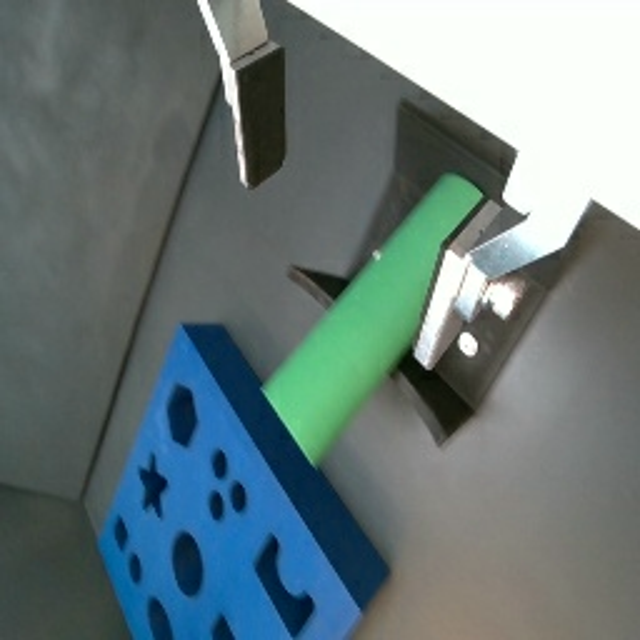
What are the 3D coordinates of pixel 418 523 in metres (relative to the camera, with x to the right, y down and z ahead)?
(0.076, 0.107, 0.277)

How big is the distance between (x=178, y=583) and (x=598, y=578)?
31.8 cm

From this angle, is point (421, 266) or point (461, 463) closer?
point (421, 266)

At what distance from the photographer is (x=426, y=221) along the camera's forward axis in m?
0.226

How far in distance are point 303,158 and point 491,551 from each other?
26.3 cm

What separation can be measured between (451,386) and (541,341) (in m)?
0.057

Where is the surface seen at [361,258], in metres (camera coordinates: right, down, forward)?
(0.037, -0.036, 0.297)

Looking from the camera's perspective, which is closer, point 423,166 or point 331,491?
point 423,166

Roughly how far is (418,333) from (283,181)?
9.67 inches

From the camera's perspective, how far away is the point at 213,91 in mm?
391

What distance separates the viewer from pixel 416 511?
10.95 inches

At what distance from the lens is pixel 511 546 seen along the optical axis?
0.244 m

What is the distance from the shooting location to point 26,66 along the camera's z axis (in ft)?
1.180

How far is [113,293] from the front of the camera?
446 millimetres

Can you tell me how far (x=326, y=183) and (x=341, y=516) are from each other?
7.83 inches

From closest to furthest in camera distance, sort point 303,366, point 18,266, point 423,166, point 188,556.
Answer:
1. point 303,366
2. point 423,166
3. point 188,556
4. point 18,266

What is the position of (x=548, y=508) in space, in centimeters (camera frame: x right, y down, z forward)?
(14.2, 8.4, 23.3)

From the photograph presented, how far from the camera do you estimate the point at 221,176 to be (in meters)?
0.392

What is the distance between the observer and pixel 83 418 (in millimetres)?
496

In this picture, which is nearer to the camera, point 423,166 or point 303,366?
point 303,366

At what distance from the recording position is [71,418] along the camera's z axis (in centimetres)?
49.3

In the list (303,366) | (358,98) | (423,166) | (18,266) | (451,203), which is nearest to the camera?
(303,366)

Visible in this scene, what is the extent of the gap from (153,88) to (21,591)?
0.452 metres
